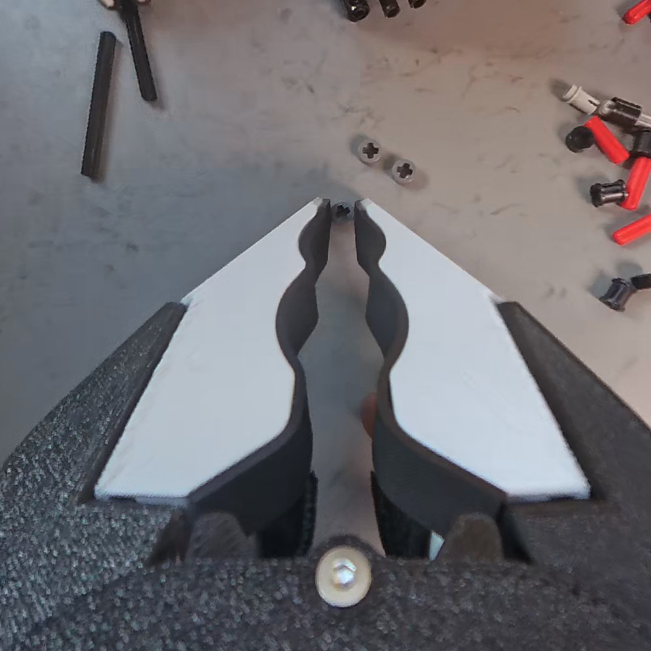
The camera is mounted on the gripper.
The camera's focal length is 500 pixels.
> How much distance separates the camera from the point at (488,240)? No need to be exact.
15 cm
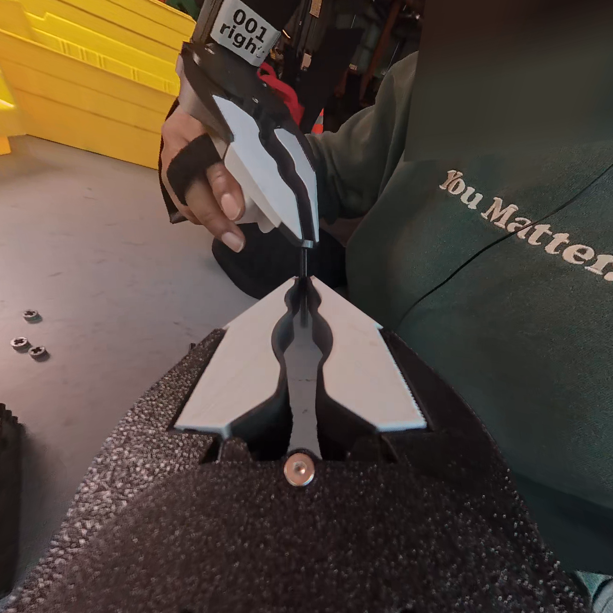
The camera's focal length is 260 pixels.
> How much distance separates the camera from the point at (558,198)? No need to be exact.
16 cm
